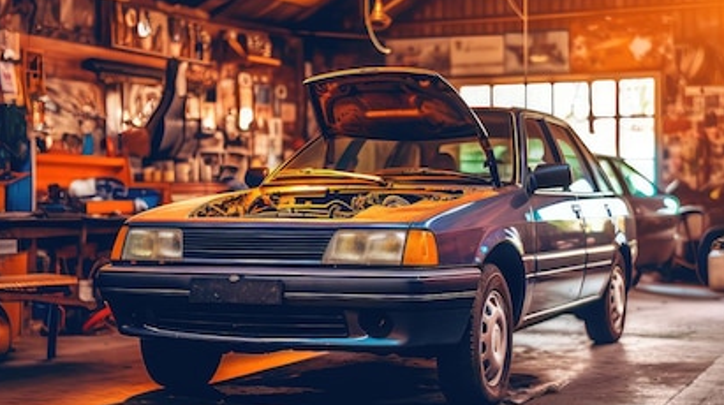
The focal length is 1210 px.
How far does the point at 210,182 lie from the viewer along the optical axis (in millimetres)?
15072

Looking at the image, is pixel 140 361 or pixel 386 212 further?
pixel 140 361

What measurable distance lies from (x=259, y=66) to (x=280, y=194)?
415 inches

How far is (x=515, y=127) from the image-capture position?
724cm

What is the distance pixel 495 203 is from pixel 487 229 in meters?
0.27

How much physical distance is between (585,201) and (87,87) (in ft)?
23.5

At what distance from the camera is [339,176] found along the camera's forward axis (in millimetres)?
6751

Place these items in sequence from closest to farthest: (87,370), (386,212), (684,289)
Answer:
(386,212)
(87,370)
(684,289)

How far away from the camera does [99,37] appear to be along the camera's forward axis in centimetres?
1368

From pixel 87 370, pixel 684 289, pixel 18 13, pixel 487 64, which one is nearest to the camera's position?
pixel 87 370

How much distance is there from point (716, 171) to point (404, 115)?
37.0 ft

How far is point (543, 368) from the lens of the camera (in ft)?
25.7

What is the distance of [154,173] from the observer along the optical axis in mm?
14294

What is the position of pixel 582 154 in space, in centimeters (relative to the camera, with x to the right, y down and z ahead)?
(157, -35, 857)

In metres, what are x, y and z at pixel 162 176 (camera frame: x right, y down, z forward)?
(-2.36, -0.30, 14.44)

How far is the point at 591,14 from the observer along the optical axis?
17.9m

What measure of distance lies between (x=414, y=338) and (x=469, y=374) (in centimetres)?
42

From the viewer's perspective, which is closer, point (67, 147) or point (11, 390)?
point (11, 390)

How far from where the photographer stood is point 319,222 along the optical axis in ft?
19.4

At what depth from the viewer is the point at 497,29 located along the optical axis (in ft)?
60.6

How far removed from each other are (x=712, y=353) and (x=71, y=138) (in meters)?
7.45

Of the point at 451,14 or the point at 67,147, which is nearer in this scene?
the point at 67,147

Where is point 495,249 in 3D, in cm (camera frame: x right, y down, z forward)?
(71, 25, 641)
